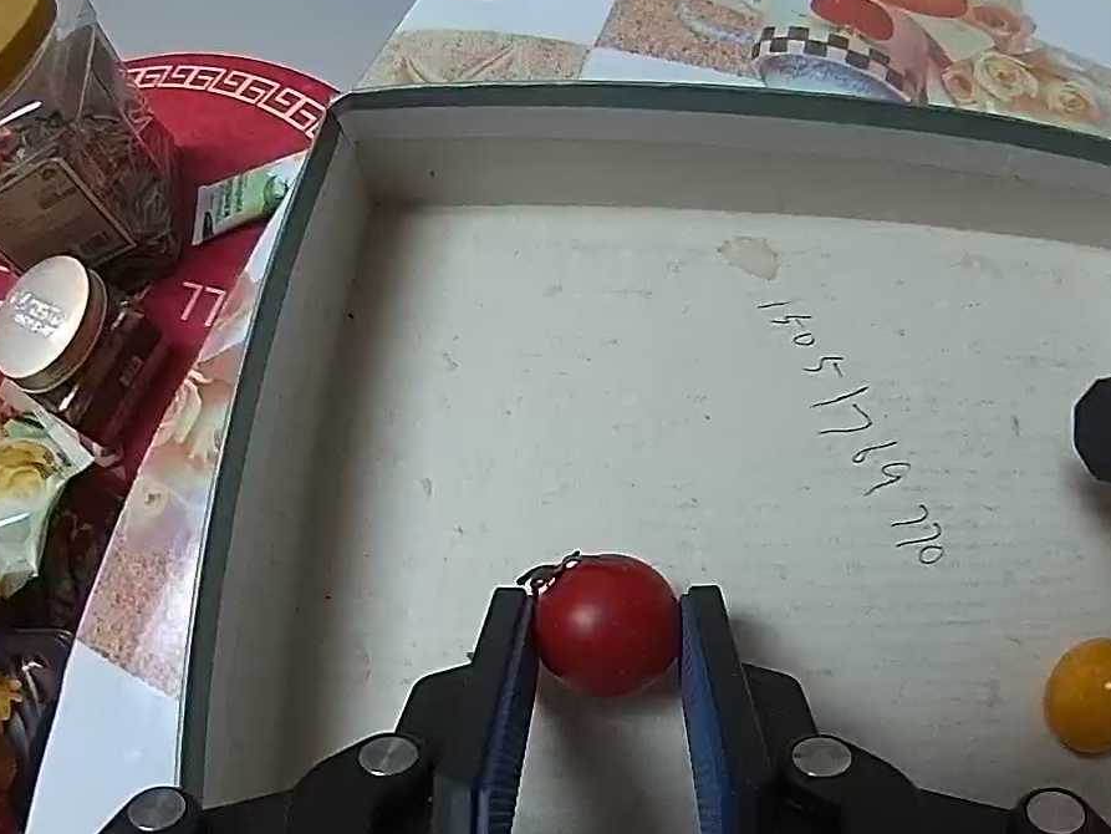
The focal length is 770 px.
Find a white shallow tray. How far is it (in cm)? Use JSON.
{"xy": [543, 323], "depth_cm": 15.9}
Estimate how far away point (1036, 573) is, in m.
0.14
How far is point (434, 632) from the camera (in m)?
0.13
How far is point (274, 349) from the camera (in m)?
0.12
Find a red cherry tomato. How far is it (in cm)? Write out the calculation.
Position in the image: (605, 620)
Endpoints: (607, 555), (607, 696)
Apparent size = 696 - 555 = 141 px
Real size ≈ 2.2 cm
Depth = focal length × real size / apparent size = 770 × 2.2 / 141 = 12.0 cm
